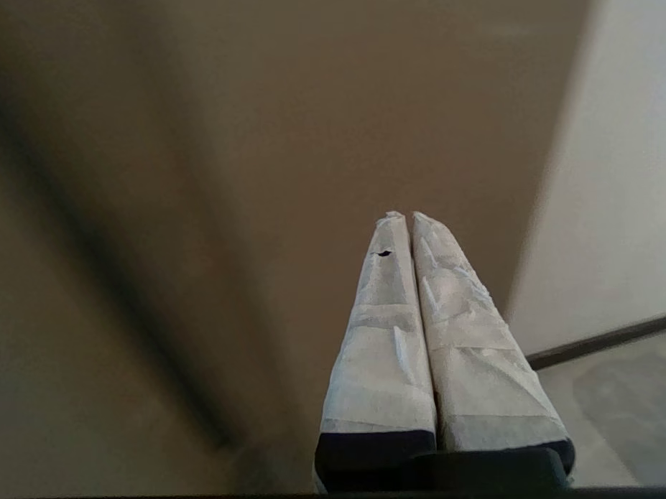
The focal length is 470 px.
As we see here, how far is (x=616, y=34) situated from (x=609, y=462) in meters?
0.612

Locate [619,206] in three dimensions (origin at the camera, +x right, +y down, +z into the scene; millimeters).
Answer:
(365, -55, 568)

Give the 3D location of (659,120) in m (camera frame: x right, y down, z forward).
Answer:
(0.356, -0.141, 0.484)

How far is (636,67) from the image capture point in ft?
1.417

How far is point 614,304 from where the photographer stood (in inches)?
29.25

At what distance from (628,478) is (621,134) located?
53.3 centimetres

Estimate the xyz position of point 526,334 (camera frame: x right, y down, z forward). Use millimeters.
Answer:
(323, 142, 754)

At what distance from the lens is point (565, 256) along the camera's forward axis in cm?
61.8

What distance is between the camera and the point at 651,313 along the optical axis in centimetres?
79.7

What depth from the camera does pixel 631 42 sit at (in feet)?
1.355

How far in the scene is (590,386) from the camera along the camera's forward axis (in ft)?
2.516

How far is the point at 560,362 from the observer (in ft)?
2.641

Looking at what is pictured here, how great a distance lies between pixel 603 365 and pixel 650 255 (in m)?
0.234

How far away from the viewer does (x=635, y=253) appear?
64.9 centimetres

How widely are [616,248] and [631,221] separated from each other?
5.0 cm

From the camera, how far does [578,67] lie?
0.421 meters
